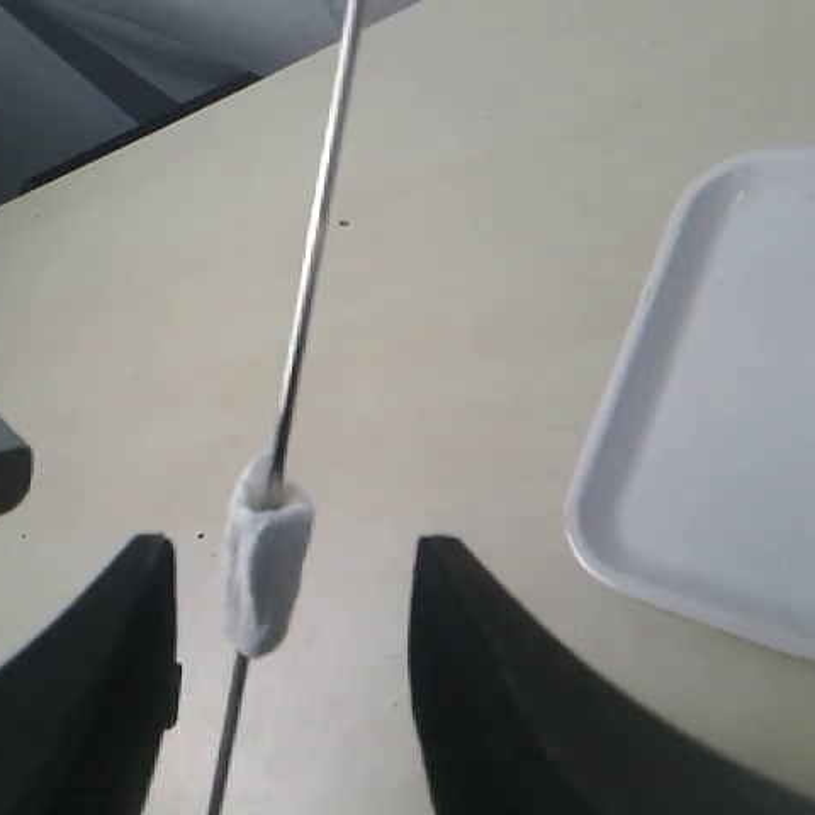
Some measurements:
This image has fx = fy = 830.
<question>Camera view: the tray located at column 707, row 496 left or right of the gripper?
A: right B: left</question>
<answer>A</answer>
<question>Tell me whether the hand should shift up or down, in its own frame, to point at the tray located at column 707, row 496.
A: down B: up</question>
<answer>A</answer>
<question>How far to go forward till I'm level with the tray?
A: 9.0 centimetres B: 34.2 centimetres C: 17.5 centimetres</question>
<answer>C</answer>
